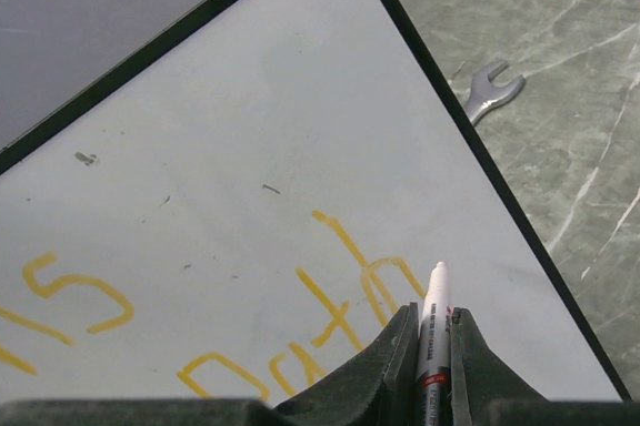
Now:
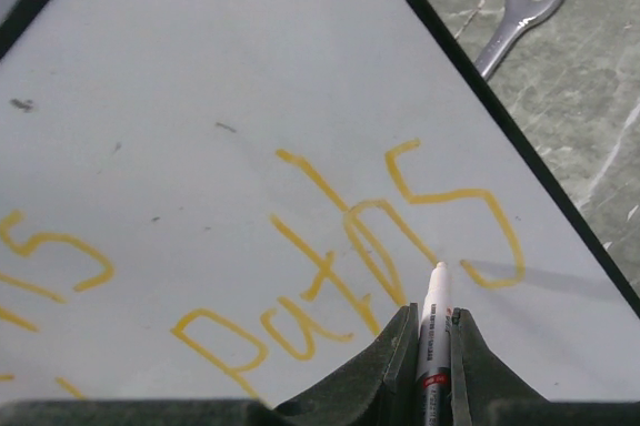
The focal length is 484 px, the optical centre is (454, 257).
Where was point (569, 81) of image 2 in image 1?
[528, 157]
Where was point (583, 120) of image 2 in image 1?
[541, 191]
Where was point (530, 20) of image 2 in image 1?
[493, 102]
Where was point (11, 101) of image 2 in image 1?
[76, 154]
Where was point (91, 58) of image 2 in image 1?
[162, 123]
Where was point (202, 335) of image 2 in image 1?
[210, 378]
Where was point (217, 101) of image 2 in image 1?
[268, 166]
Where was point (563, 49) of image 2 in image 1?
[522, 129]
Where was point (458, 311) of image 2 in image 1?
on the gripper
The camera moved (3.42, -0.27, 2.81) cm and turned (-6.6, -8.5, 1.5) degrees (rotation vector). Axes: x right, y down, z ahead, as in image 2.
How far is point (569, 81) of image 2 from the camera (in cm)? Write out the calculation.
Match in image 1: (528, 157)
Lens distortion: small
Without the rotation = (528, 157) rotated by (6.6, 8.5, -1.5) degrees = (604, 89)
Parallax in x = 604 − 569 = 35 px
Pixels from centre = 604 − 454 = 150 px
Depth = (focal length × move right − pixels from centre × move ahead) / parallax = (484 × 3.42 − 150 × 2.81) / 35 = (1655.28 − 421.5) / 35 = 1233.78 / 35 = 35.3 cm
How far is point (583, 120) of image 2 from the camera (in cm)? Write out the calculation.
Match in image 1: (541, 191)
Lens distortion: small
Without the rotation = (541, 191) rotated by (6.6, 8.5, -1.5) degrees = (618, 126)
Parallax in x = 618 − 583 = 35 px
Pixels from centre = 618 − 454 = 164 px
Depth = (focal length × move right − pixels from centre × move ahead) / parallax = (484 × 3.42 − 164 × 2.81) / 35 = (1655.28 − 460.84) / 35 = 1194.44 / 35 = 34.1 cm
